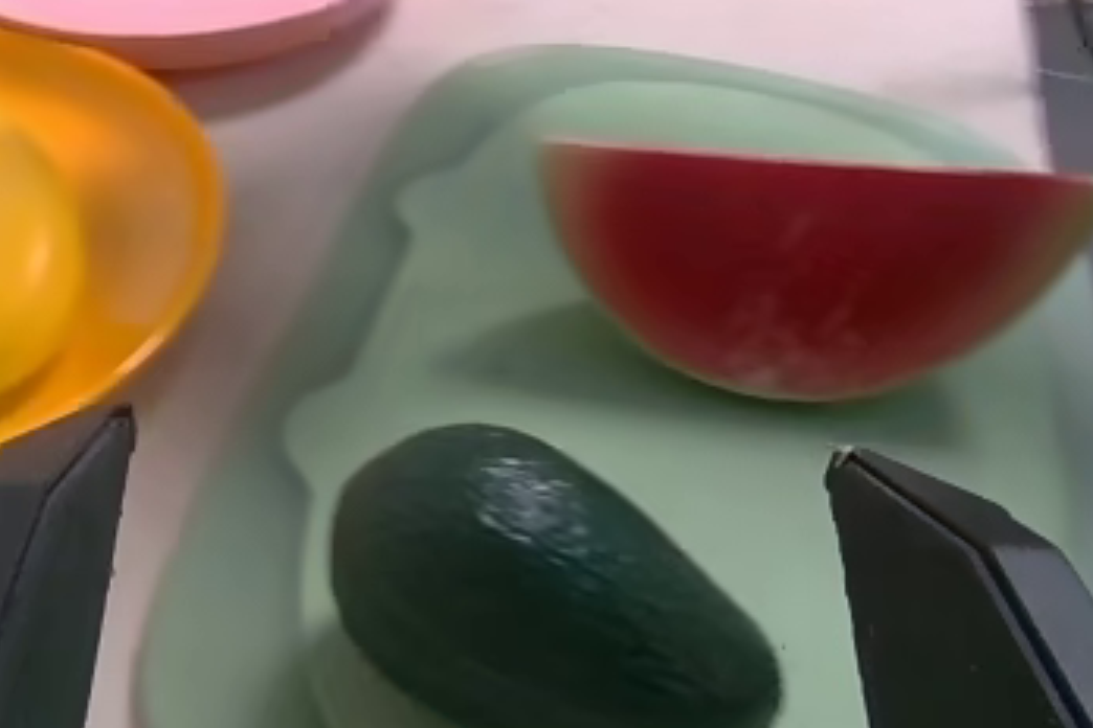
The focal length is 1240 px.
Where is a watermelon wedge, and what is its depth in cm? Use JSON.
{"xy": [774, 274], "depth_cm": 29.6}
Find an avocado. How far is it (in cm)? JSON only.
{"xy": [510, 588], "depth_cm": 21.3}
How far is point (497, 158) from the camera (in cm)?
39.4
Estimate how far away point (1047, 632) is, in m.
0.09
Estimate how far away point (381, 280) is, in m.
0.35
